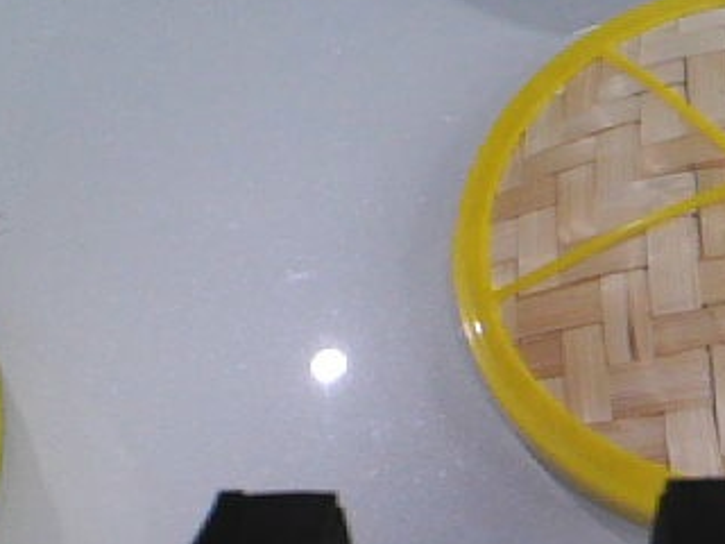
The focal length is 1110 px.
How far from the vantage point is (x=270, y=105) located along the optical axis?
493 millimetres

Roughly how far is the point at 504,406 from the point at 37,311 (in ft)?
0.676

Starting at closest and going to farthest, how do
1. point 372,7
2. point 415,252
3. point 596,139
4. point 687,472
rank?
point 687,472 < point 596,139 < point 415,252 < point 372,7

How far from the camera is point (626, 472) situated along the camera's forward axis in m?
0.340

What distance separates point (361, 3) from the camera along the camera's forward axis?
51.1cm

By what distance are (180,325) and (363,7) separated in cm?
17.0

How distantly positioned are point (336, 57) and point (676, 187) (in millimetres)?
187

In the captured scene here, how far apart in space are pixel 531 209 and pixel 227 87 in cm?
17.4

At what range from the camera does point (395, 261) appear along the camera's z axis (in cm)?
43.3

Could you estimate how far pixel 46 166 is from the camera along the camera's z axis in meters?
0.511

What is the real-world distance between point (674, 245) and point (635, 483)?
0.079m

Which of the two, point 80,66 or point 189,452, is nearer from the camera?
point 189,452

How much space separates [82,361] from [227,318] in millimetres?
59

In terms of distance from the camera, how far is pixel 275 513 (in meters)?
0.099

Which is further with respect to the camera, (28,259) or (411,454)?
(28,259)

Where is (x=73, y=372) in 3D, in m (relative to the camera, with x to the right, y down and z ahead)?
(-0.111, 0.039, 0.448)

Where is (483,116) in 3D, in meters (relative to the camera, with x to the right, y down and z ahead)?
(0.050, -0.064, 0.458)

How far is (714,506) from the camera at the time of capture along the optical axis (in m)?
0.099

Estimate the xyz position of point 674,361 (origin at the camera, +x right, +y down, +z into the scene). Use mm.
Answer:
(98, 28, 344)

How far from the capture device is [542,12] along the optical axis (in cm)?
47.8

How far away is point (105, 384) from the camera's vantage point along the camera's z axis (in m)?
0.441

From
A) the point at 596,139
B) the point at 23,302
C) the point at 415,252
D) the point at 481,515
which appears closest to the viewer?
the point at 481,515

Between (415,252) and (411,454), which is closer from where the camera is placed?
(411,454)
